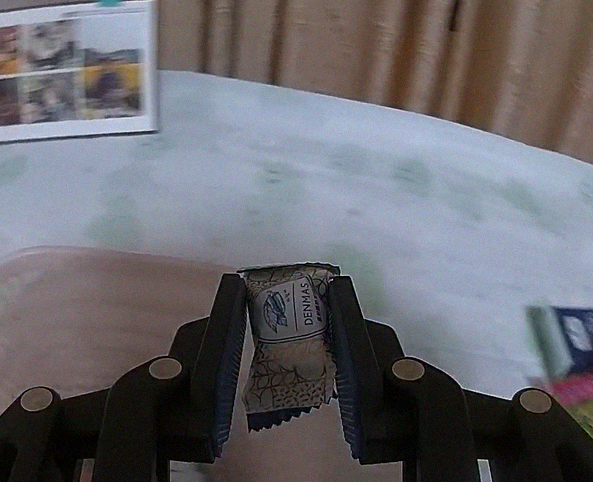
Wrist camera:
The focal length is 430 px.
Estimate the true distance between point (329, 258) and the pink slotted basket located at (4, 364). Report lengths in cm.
22.6 cm
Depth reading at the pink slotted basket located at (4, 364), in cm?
16.9 cm
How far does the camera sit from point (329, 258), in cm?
31.3 cm
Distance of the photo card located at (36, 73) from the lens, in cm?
35.1 cm
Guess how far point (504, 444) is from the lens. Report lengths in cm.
6.8 cm
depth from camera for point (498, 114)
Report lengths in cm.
77.3 cm
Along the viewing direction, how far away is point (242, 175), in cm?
38.2 cm
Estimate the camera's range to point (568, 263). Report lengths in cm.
33.4 cm
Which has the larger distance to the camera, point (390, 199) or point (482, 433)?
Point (390, 199)
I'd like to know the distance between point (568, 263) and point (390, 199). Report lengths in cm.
18.1 cm
